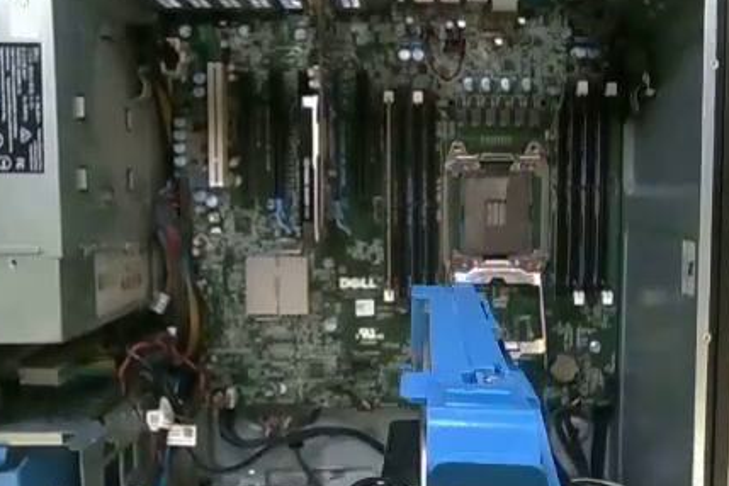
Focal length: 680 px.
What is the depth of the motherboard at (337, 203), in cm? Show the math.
Physical size ≈ 31.2 cm
Opposite edges: (187, 214), (617, 185)
Size in pixels = √((617 − 187)² + (214 − 185)²) = 431 px
Depth = focal length × physical size ÷ size in pixels = 680 × 31.2 ÷ 431 = 49.2 cm
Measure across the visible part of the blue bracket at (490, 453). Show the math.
Physical size ≈ 2.1 cm
Opposite edges: (426, 463), (550, 444)
Size in pixels = √((550 − 426)² + (463 − 444)²) = 125 px
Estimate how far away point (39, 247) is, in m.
0.339
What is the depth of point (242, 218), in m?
0.487
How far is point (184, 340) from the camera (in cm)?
46.7
